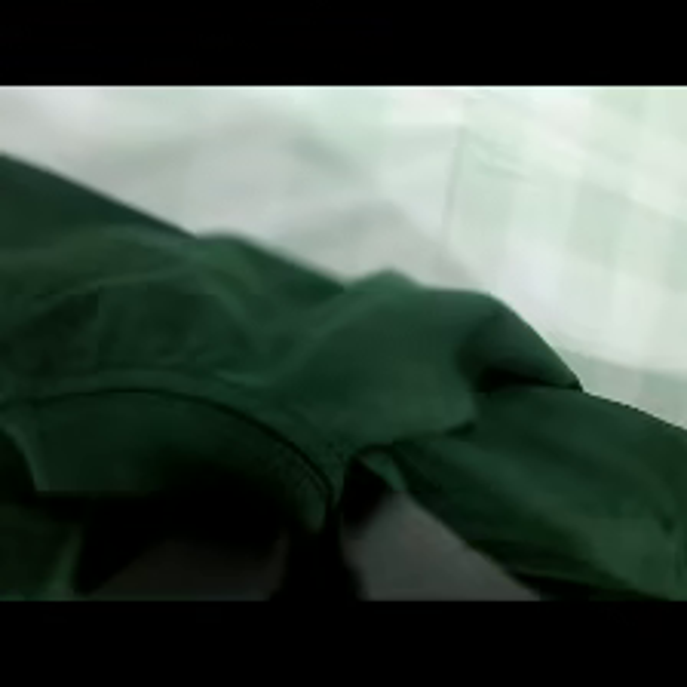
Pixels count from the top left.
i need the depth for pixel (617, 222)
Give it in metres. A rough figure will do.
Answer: ~0.39 m.
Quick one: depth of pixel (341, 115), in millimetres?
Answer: ~301 mm.
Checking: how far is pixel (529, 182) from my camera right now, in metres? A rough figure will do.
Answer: ~0.36 m.
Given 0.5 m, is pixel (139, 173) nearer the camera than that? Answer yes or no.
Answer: Yes.
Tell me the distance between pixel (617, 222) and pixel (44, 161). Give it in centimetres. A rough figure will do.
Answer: ~29 cm.
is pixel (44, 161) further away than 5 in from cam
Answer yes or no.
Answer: Yes.
